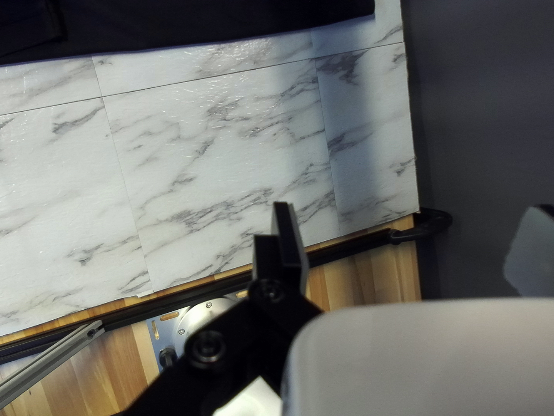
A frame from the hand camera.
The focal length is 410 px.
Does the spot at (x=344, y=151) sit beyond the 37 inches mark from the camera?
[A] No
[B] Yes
A

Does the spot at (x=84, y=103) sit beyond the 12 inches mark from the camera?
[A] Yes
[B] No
A

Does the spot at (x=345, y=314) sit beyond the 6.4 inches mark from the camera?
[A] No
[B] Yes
A

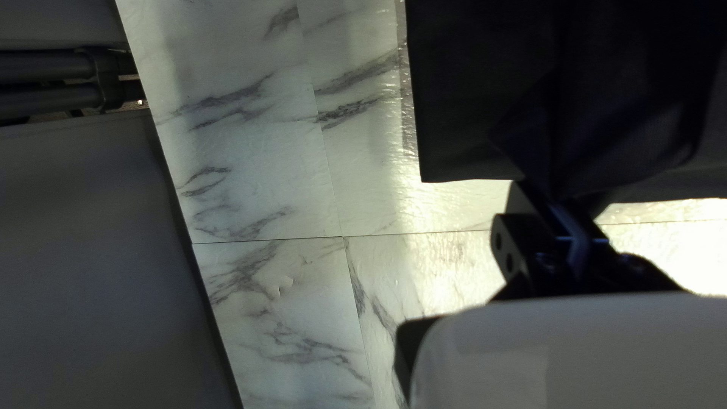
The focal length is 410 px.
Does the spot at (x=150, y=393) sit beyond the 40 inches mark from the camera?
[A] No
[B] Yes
A

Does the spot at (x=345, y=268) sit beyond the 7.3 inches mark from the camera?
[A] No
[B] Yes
B

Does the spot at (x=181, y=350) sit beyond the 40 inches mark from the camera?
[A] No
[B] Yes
A

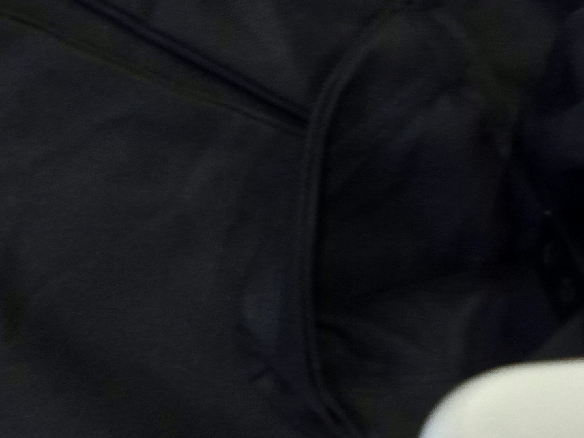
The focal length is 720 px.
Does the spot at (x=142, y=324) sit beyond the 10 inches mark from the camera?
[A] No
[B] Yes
A

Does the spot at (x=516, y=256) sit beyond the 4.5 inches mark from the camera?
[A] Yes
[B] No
A

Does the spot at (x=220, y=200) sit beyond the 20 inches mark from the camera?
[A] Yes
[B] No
B

